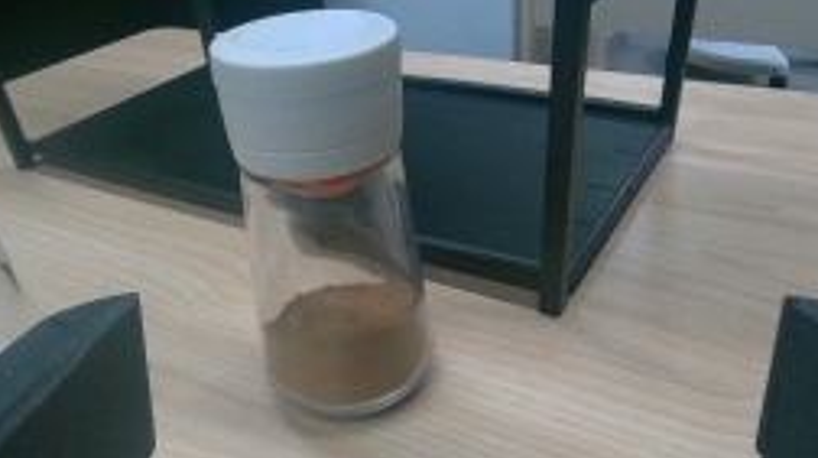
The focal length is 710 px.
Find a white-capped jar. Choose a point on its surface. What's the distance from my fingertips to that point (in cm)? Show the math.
Where the fingertips would meet: at (448, 321), depth ≈ 11.2 cm
White-capped jar: at (309, 63), depth ≈ 20.1 cm
Ahead = object depth − fingertip depth = 20.1 − 11.2 = 8.9 cm
Right of the fingertips ≈ -3.2 cm
Down from the fingertips ≈ -6.8 cm
Distance = √(ahead² + right² + down²) = √(8.9² + (-3.2)² + (-6.8)²) = 11.6 cm
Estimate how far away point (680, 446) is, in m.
0.26
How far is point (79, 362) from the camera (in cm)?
7.5
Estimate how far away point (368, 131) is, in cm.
21.9
